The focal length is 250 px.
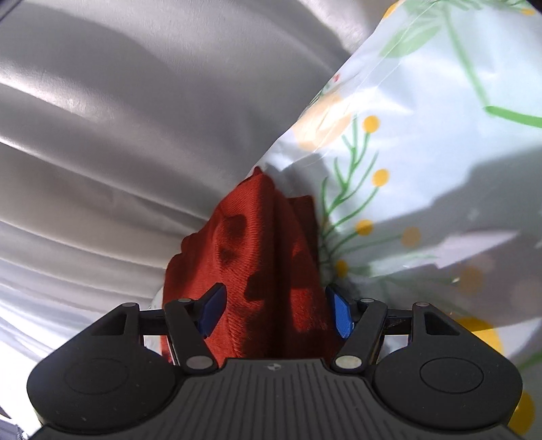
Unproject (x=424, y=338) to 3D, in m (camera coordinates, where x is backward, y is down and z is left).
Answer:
(-0.061, 0.032, -0.045)

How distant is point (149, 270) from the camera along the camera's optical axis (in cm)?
55.4

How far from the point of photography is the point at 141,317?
0.080m

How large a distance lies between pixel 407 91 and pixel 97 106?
1.122ft

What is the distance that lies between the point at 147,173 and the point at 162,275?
313 millimetres

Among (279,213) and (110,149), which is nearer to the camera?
(279,213)

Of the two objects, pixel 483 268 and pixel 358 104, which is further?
pixel 358 104

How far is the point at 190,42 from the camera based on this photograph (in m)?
0.213

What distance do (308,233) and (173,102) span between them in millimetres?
242

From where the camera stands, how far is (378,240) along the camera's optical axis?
0.472 feet

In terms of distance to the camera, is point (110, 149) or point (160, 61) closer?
point (160, 61)

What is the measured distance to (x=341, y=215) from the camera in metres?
0.174

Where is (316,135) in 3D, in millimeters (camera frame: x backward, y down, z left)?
(-210, -84, -37)

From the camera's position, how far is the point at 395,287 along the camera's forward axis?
0.126m

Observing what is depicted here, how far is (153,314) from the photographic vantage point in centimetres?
8.5

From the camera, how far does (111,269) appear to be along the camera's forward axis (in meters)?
0.521

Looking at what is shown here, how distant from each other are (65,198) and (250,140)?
34.3 centimetres

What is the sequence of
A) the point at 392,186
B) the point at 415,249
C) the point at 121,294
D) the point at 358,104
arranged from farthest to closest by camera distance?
the point at 121,294 → the point at 358,104 → the point at 392,186 → the point at 415,249

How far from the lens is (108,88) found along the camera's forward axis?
0.226m

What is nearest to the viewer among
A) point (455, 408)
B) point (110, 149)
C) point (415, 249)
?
point (455, 408)

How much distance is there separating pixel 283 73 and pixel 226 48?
3.02 inches

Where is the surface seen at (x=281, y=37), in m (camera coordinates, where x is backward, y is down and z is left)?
(-0.226, -0.221, -0.007)

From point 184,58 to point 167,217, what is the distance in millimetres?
297
